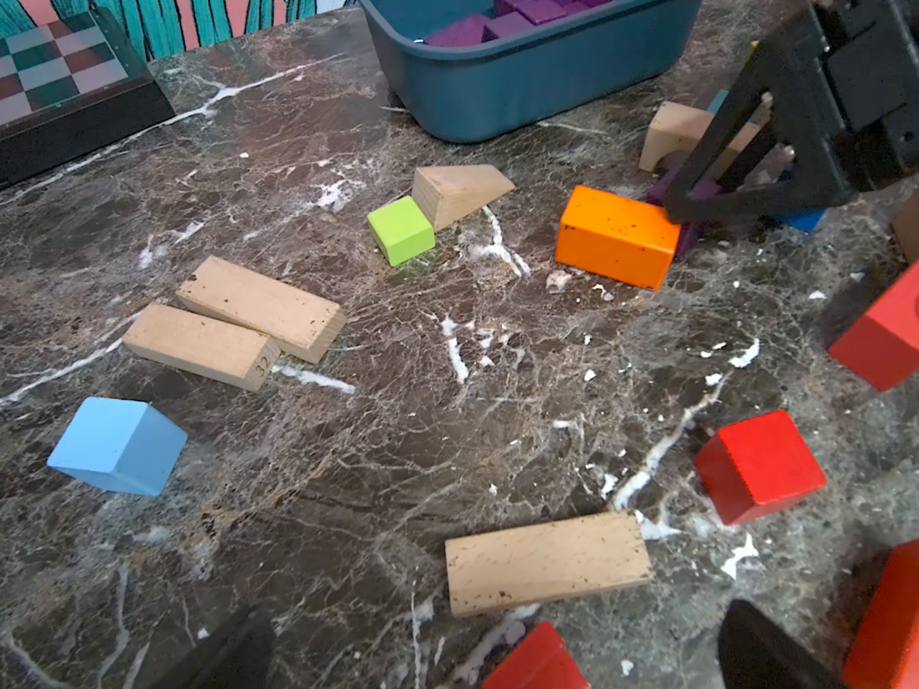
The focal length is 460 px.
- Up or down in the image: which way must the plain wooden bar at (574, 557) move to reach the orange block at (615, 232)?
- up
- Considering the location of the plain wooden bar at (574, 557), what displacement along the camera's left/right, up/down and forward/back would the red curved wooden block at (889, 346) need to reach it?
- left 144 millimeters; down 75 millimeters; back 29 millimeters
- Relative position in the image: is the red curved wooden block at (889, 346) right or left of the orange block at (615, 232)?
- right
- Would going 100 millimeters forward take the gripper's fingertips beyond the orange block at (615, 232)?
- no
